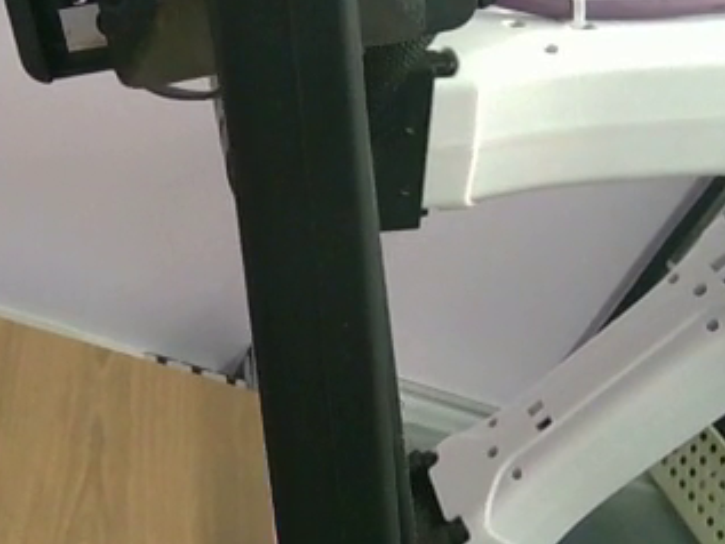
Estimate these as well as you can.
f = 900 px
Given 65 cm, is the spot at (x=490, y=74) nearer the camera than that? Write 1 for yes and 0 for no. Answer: 1
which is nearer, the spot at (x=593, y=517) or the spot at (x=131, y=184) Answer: Of the spot at (x=593, y=517) and the spot at (x=131, y=184), the one in front from the camera's view is the spot at (x=131, y=184).
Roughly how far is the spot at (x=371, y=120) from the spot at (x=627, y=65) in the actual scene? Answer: The vector from the spot at (x=371, y=120) to the spot at (x=627, y=65) has a length of 9.0 cm.
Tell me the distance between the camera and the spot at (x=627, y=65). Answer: The z-distance from the camera to the spot at (x=627, y=65) is 30.1 cm.
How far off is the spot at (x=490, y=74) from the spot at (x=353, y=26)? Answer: Going straight from the spot at (x=353, y=26) to the spot at (x=490, y=74) covers 22.4 cm.
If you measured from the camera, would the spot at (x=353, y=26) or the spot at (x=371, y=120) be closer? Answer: Between the spot at (x=371, y=120) and the spot at (x=353, y=26), the nearer to the camera turns out to be the spot at (x=353, y=26).
